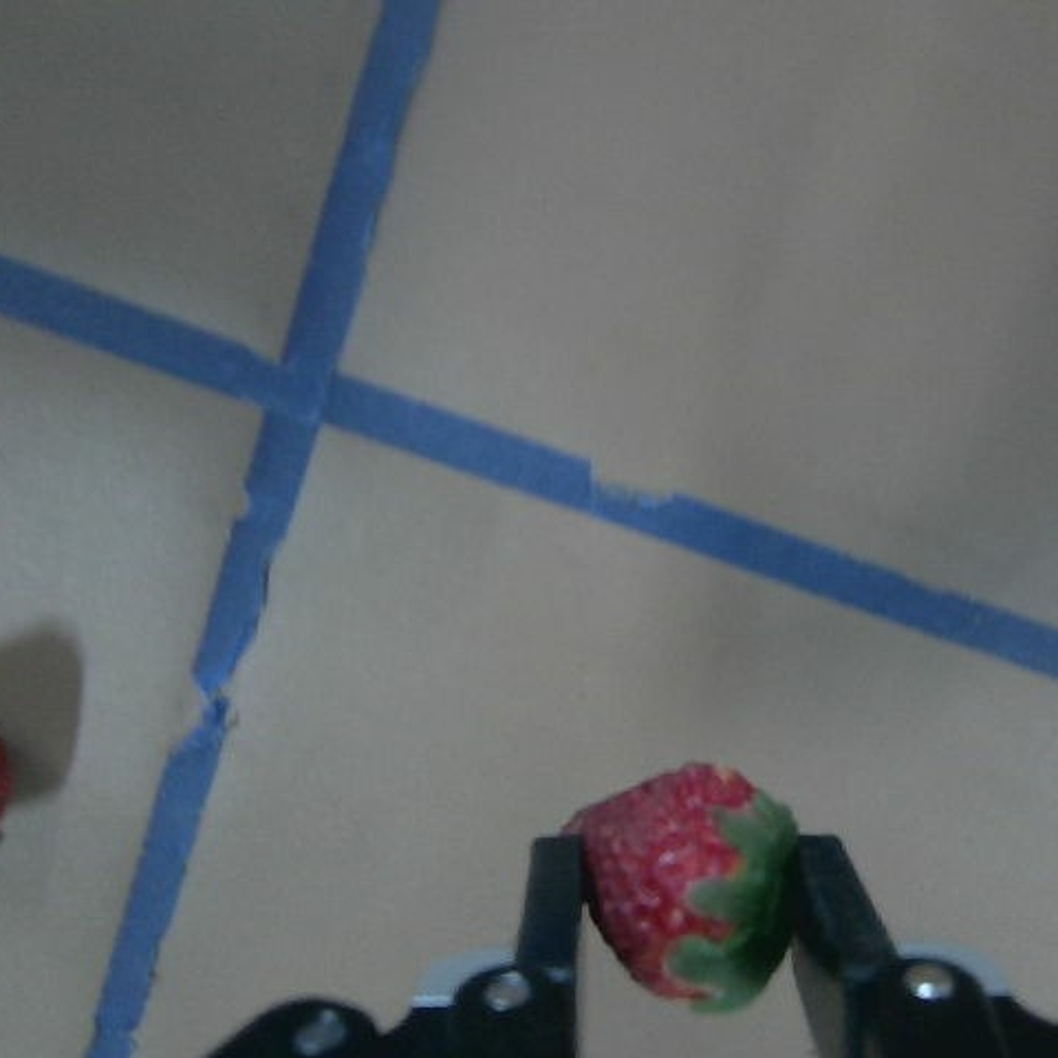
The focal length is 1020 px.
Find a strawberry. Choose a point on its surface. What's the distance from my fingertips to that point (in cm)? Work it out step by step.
Where the fingertips would meet: at (687, 901), depth ≈ 16.0 cm
Strawberry: at (686, 849), depth ≈ 13.5 cm
Forward = object depth - fingertip depth = 13.5 - 16.0 = -2.5 cm
Right of the fingertips ≈ -0.2 cm
Down from the fingertips ≈ -1.6 cm
Distance = sqrt(forward^2 + right^2 + down^2) = sqrt((-2.5)^2 + (-0.2)^2 + (-1.6)^2) = 3.0 cm
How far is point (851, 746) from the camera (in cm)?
21.2
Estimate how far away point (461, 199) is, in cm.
17.5
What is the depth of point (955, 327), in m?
0.186
